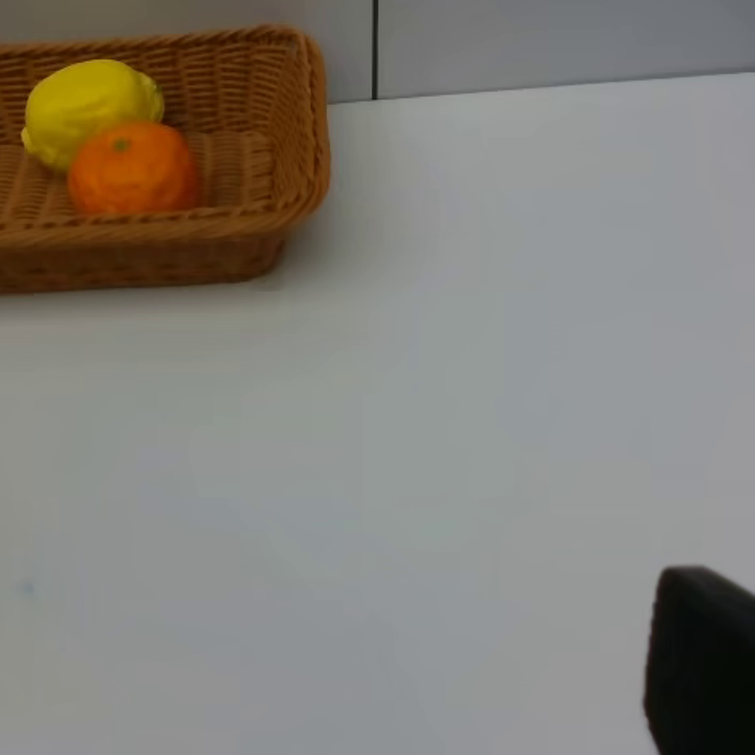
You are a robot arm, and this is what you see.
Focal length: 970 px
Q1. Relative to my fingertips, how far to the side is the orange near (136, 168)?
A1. left: 2.3 inches

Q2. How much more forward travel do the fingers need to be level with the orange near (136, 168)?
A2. roughly 17.1 inches

